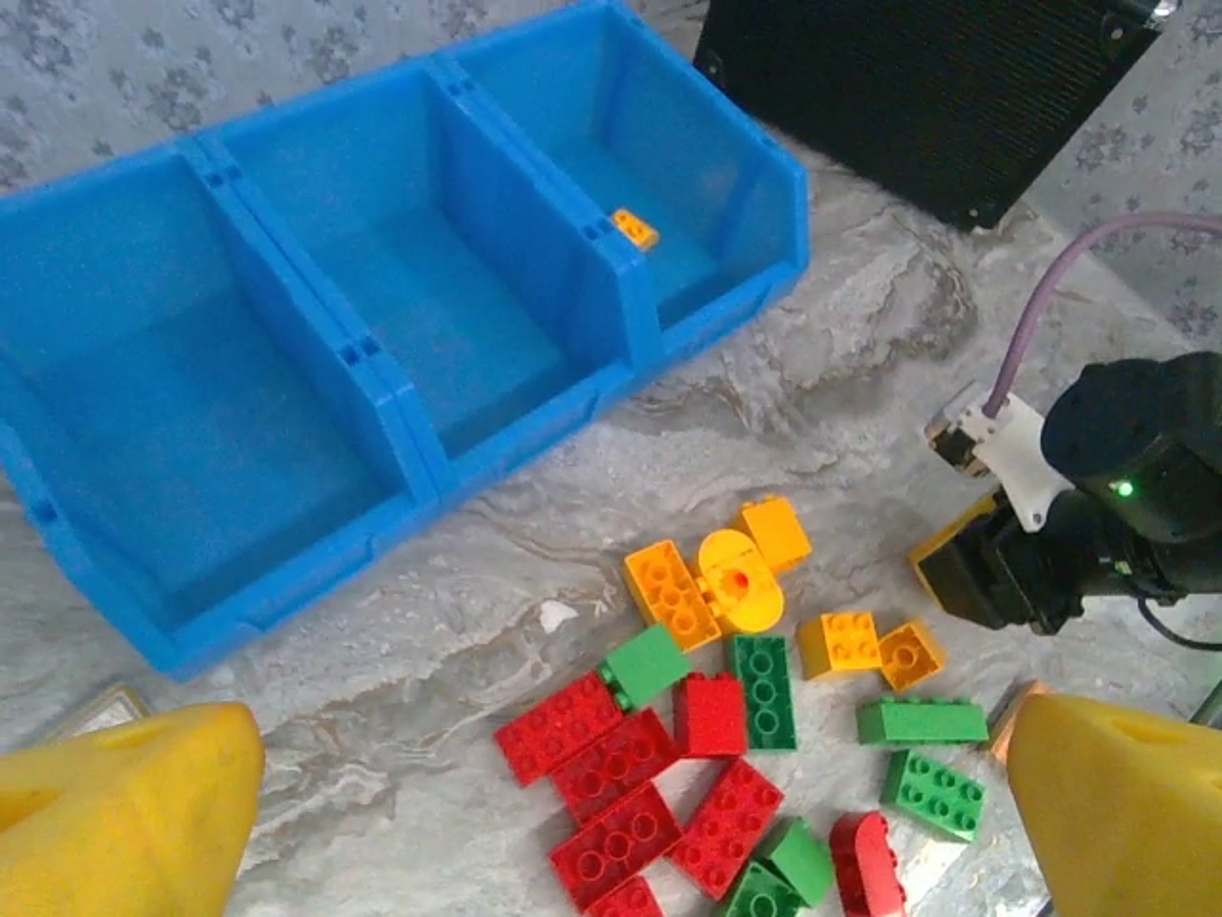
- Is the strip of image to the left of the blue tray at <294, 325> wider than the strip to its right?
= no
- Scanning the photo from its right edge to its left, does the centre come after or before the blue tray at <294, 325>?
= before
